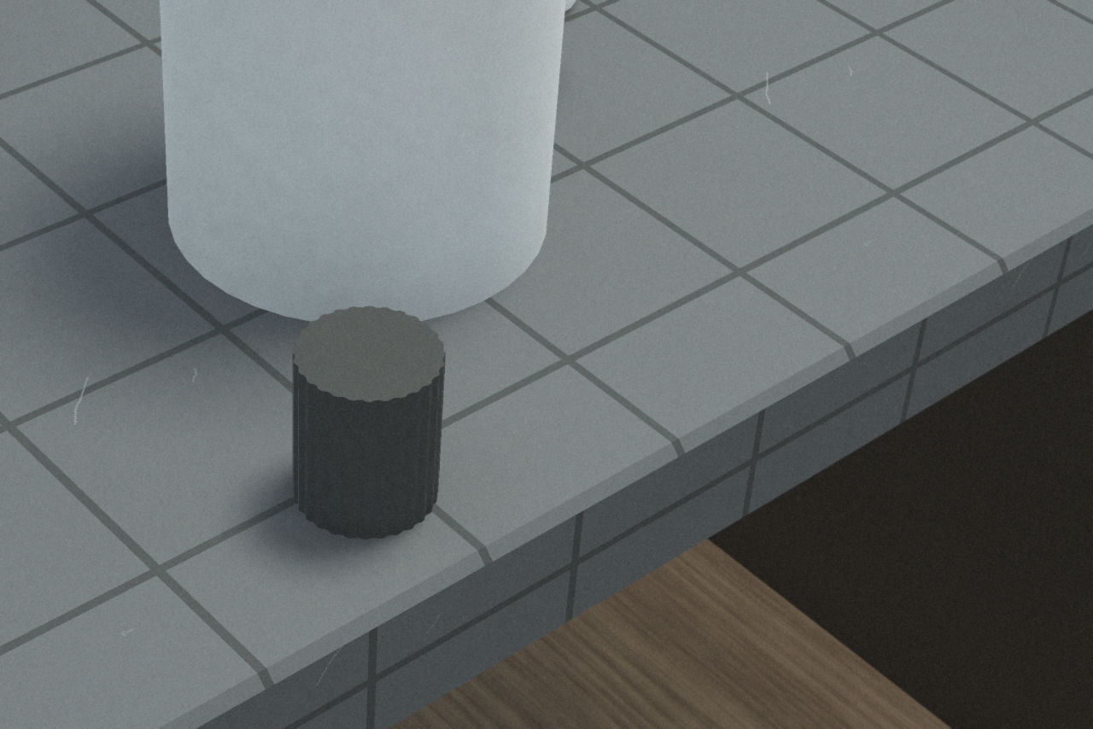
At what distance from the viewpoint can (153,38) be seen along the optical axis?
50.0cm

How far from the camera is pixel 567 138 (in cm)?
48.1

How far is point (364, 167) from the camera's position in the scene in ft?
1.333

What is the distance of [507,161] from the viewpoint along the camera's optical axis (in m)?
0.421

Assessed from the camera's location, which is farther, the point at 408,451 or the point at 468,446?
the point at 468,446

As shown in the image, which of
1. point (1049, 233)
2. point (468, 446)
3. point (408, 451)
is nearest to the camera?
point (408, 451)

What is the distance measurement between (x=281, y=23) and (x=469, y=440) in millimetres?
78

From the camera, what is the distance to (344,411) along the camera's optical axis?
0.368 m

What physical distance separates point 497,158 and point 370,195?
0.024 meters

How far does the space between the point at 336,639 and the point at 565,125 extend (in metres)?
0.153

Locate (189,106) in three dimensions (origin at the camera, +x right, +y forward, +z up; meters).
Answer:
(-0.063, 0.416, 0.046)

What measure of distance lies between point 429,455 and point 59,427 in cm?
6.7

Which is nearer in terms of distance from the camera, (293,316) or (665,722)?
(293,316)

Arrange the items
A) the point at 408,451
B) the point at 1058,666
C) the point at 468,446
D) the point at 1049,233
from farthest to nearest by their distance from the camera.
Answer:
the point at 1058,666
the point at 1049,233
the point at 468,446
the point at 408,451

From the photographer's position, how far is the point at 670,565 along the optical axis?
4.557 feet

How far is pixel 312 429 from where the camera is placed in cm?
37.5

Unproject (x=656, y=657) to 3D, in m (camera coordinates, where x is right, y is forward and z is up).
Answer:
(0.062, 1.330, -0.166)

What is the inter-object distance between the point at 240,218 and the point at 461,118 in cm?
4.6

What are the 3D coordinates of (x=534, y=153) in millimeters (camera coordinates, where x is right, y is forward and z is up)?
(-2, 428, 39)

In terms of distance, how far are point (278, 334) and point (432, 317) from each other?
0.028 meters

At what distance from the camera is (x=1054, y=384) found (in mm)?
1140

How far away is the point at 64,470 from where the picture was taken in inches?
15.46
